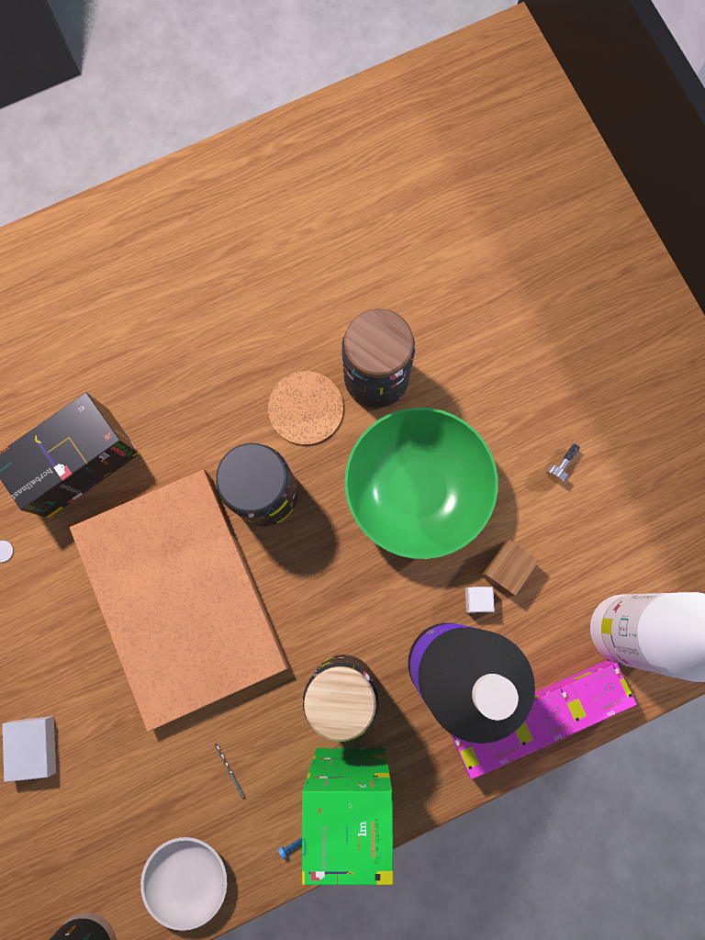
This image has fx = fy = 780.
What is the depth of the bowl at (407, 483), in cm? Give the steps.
Real size ≈ 16.3 cm
Opposite edges: (345, 483), (497, 483)
Size in the image = 497 - 345 = 152 px
Distance from the camera = focal length · real size / size in the image = 780 · 16.3 / 152 = 83.6 cm
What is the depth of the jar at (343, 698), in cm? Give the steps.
Real size ≈ 6.8 cm
Opposite edges: (303, 698), (377, 698)
Size in the image = 377 - 303 = 74 px
Distance from the camera = focal length · real size / size in the image = 780 · 6.8 / 74 = 71.7 cm
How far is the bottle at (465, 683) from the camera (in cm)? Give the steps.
Real size ≈ 8.5 cm
Opposite edges: (429, 707), (519, 649)
Size in the image = √((519 - 429)² + (707 - 649)²) = 107 px
Distance from the camera = focal length · real size / size in the image = 780 · 8.5 / 107 = 62.0 cm
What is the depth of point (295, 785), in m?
0.83
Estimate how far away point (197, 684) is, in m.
0.83
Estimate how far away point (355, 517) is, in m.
0.82
